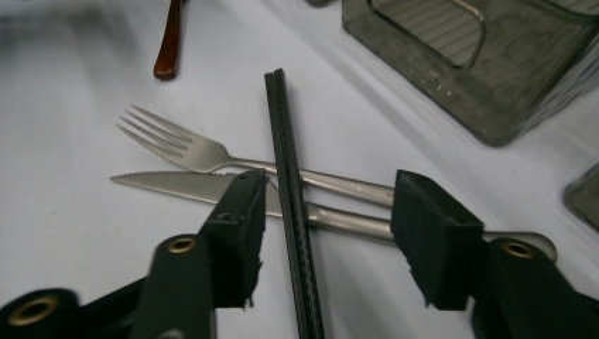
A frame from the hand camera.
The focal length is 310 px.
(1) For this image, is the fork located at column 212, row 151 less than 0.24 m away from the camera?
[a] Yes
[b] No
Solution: [a]
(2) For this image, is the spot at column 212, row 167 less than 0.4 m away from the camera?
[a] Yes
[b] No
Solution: [a]
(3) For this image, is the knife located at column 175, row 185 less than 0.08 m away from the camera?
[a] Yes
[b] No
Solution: [b]
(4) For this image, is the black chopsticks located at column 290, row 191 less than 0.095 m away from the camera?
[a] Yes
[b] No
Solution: [b]
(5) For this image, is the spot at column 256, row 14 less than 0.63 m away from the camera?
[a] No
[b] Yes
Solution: [b]
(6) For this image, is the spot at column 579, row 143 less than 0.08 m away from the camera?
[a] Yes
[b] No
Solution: [b]
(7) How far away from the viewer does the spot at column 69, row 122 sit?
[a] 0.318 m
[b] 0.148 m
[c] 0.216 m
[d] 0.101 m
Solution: [c]
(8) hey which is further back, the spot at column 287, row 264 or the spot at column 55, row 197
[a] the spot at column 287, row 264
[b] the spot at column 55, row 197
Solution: [b]
